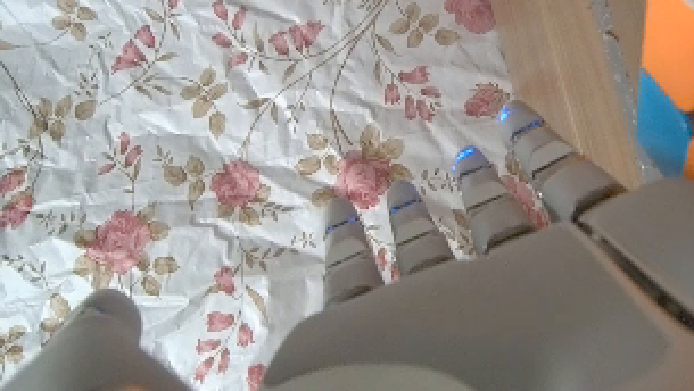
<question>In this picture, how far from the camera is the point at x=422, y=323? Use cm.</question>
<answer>Close to 7.4 centimeters.</answer>
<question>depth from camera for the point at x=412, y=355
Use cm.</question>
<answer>Roughly 7.0 centimeters from the viewpoint.</answer>
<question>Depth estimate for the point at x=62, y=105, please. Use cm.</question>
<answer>About 57.8 centimeters.</answer>
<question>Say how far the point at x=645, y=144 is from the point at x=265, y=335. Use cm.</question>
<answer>43.1 centimeters</answer>
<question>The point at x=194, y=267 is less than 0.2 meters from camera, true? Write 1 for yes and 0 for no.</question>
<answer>0</answer>
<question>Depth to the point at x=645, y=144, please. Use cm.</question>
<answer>13.4 centimeters from the camera.</answer>
